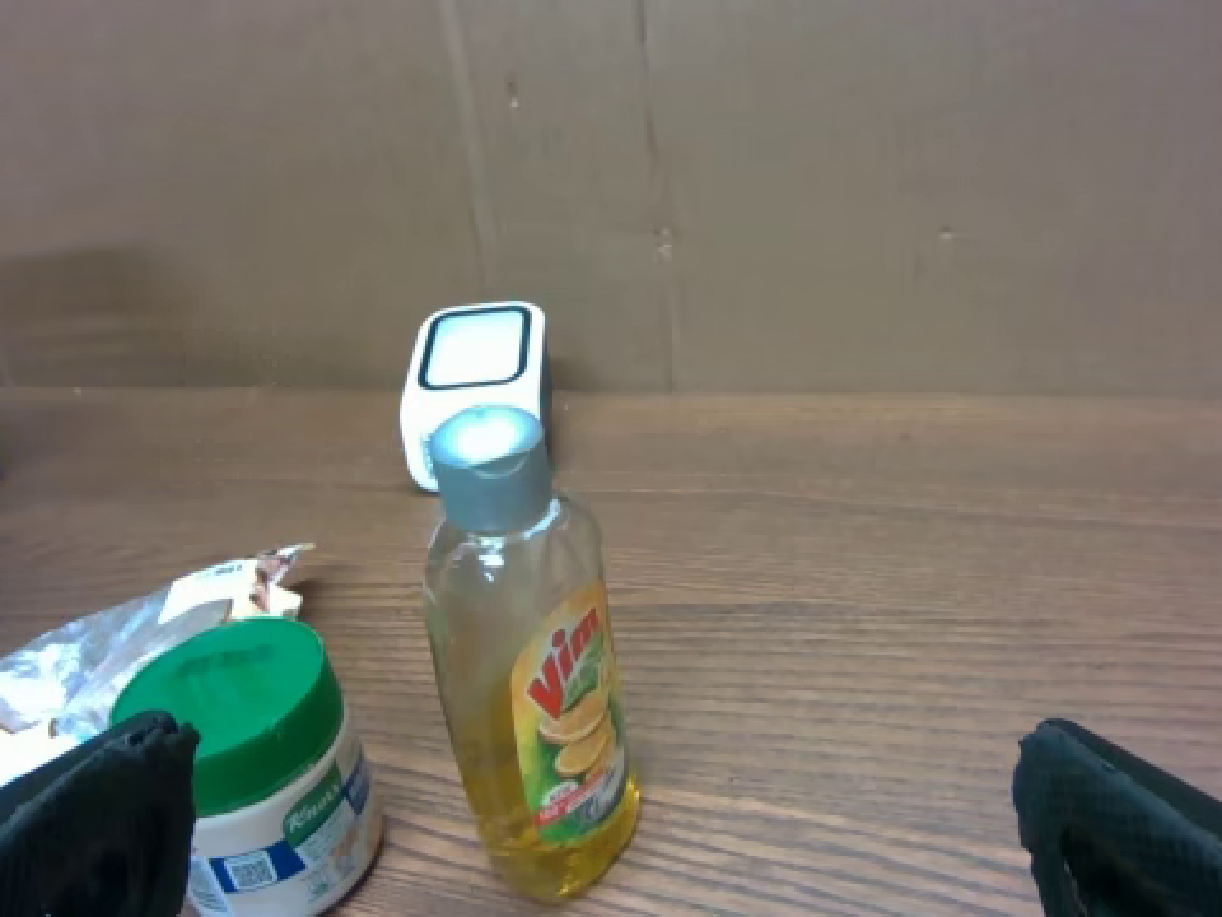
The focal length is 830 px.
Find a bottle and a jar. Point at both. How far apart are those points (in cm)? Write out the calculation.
Bottle: at (515, 602), depth ≈ 22.4 cm
Jar: at (243, 683), depth ≈ 26.0 cm
Gap across the image ≈ 9.7 cm
Depth gap = 26.0 - 22.4 = 3.6 cm
Straight-line distance = √(gap across the image² + depth gap²) = √(9.7² + 3.6²) = 10.3 cm
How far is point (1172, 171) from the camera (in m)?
0.489
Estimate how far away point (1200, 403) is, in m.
0.536
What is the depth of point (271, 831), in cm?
25.0
